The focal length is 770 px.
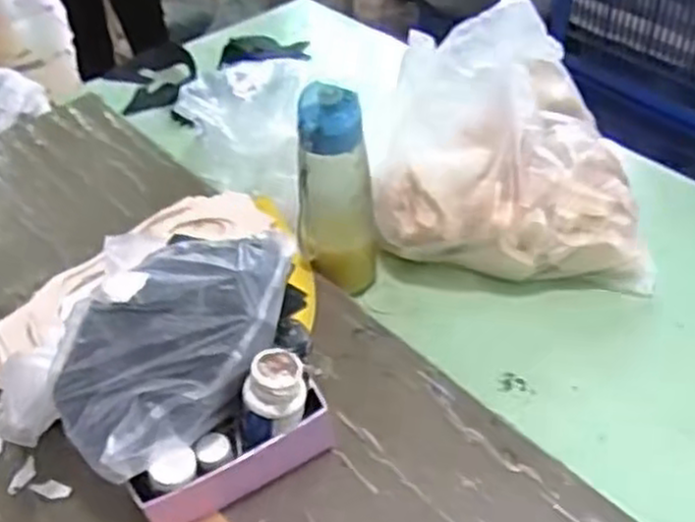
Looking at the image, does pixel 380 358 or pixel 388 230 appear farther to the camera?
pixel 388 230

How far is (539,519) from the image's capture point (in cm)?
61.2

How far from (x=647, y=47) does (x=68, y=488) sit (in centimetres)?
148.5

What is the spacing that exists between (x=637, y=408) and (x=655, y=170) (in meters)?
0.341

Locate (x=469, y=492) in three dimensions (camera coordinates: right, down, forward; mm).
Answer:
(101, 191, 634)

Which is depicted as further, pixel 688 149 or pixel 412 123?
pixel 688 149

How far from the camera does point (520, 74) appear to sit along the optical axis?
2.896 feet

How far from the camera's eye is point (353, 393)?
0.714 metres

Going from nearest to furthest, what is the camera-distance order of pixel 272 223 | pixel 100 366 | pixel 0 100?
pixel 100 366 → pixel 272 223 → pixel 0 100

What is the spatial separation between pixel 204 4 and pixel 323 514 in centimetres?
233.5

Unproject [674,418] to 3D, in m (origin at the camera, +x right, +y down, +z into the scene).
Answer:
(0.305, 0.146, 0.718)

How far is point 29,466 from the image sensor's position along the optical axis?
2.284 ft

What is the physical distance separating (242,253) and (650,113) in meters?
1.368

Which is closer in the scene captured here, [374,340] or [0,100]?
[374,340]

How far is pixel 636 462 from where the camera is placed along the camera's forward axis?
0.695 meters

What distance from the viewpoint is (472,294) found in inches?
34.17

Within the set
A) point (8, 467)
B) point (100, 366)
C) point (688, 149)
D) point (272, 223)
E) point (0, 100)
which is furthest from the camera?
point (688, 149)

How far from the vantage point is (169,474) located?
601 mm

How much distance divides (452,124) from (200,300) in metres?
0.388

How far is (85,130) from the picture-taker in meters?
1.059

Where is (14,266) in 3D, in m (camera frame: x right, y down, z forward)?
(-0.385, 0.007, 0.888)

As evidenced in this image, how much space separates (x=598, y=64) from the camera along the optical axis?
1.768 metres

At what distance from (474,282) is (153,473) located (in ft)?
1.406
